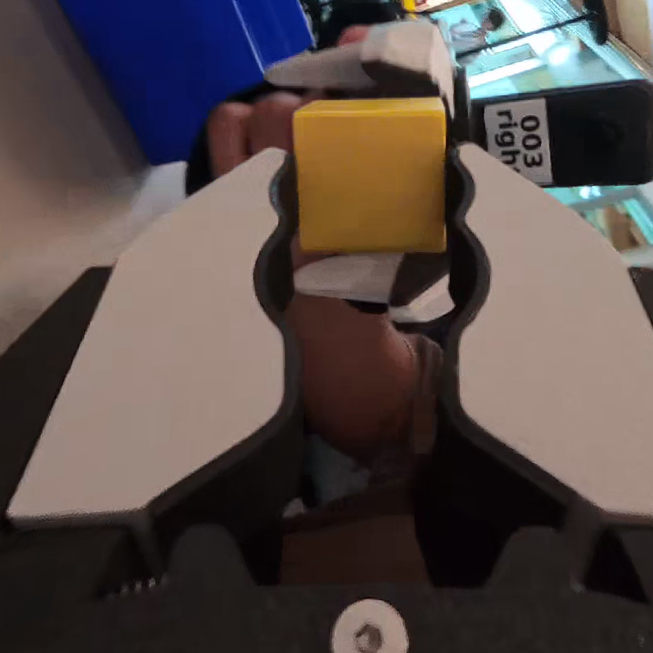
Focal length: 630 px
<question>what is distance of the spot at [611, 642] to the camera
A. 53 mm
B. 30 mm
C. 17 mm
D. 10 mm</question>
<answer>A. 53 mm</answer>
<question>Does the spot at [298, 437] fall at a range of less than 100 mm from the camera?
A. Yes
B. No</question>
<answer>A. Yes</answer>
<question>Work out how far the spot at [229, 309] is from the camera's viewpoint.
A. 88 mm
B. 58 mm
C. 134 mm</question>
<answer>A. 88 mm</answer>
